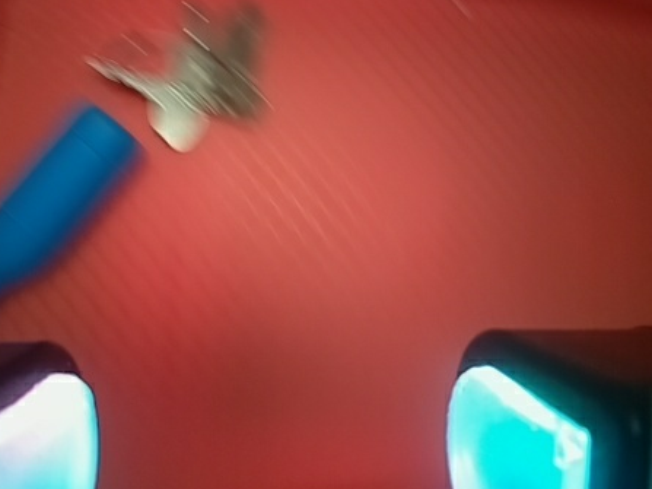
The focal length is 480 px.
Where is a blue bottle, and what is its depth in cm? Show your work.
Location: (92, 158)
Opposite edges: (2, 204), (58, 253)
Apparent size = sqrt((58 - 2)^2 + (253 - 204)^2) = 74 px
True size ≈ 3.3 cm
Depth = focal length * true size / apparent size = 480 * 3.3 / 74 = 21.4 cm
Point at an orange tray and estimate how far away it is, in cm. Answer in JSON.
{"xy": [493, 143], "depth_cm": 26.3}
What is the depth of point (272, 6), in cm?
25.7
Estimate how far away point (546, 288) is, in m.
0.258
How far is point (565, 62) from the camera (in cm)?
27.4
